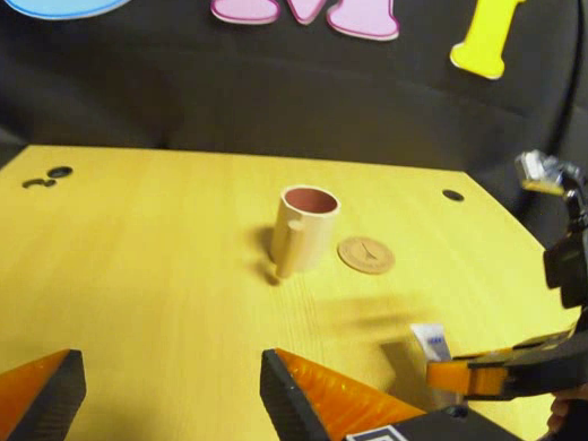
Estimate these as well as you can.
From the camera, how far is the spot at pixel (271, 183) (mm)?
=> Roughly 701 millimetres.
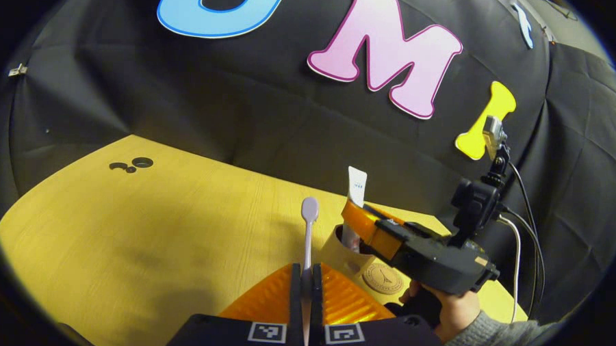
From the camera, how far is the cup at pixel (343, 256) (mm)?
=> Roughly 259 millimetres.
